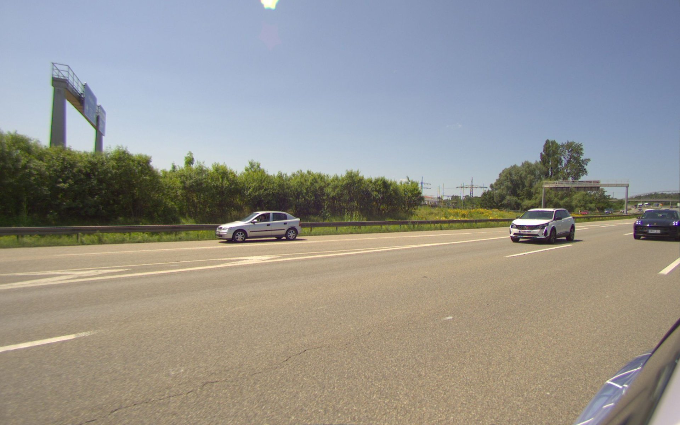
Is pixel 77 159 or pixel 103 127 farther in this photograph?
pixel 103 127

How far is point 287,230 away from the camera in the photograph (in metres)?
17.2

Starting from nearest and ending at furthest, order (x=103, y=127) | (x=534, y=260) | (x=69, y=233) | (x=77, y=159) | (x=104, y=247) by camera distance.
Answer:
(x=534, y=260) < (x=104, y=247) < (x=69, y=233) < (x=77, y=159) < (x=103, y=127)

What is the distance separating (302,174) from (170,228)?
15309mm

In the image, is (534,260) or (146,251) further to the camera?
(146,251)

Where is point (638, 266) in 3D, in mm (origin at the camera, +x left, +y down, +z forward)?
(-8185, 1515, 9511)

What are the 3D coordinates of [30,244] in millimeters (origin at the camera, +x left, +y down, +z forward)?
(12357, 1419, 14273)

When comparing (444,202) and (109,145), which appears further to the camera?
(444,202)

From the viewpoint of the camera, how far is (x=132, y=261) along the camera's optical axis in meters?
10.0

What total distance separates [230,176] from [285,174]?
4.12 metres

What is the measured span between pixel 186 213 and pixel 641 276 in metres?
22.7

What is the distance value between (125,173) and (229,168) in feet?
21.2

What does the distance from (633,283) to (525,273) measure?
1968 millimetres

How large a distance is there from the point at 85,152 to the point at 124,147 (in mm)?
3235

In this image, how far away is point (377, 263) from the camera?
31.6 ft

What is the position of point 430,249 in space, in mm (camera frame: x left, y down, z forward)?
(-3685, 1522, 13698)

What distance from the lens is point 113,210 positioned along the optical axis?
21.3 metres

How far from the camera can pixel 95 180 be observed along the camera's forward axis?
1872 cm

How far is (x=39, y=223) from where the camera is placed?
1795cm

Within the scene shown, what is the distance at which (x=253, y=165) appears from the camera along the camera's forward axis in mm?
28061

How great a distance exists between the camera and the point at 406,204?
3522cm

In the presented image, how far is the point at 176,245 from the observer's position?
585 inches

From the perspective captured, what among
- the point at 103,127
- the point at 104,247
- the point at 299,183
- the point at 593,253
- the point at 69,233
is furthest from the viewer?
the point at 103,127
